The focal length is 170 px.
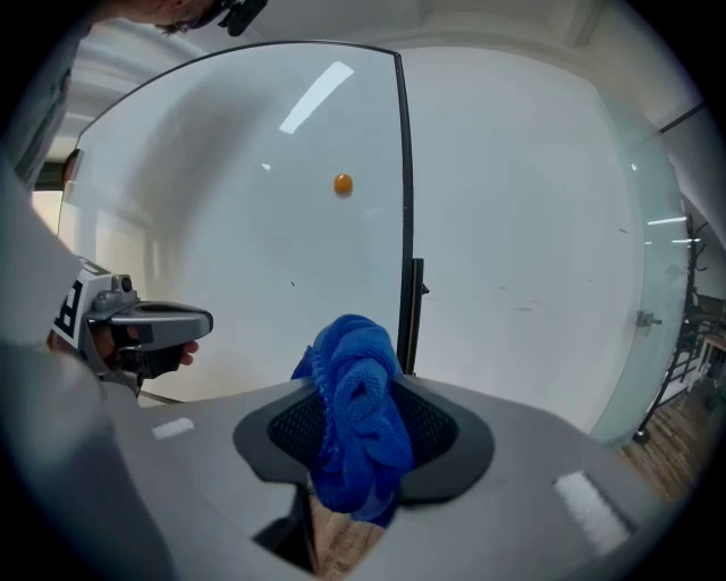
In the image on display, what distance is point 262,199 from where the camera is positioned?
0.810 ft

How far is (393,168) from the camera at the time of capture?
0.914 feet

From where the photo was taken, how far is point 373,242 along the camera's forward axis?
292 millimetres

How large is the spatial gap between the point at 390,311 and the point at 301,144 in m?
0.347

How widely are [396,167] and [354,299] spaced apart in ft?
0.845

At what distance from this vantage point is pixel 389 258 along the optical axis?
0.985 ft

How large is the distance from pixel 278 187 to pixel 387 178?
0.629 ft

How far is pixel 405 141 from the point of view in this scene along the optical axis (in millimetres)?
273

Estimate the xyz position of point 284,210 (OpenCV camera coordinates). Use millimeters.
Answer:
(-133, -130, 257)

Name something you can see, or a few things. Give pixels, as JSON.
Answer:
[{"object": "blue cloth", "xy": [359, 427]}]

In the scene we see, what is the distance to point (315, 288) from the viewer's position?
28.7cm

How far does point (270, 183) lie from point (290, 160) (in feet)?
0.176

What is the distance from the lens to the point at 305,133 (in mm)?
240

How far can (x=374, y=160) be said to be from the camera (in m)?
0.271

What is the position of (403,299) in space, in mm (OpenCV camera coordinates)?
(73, 19, 310)
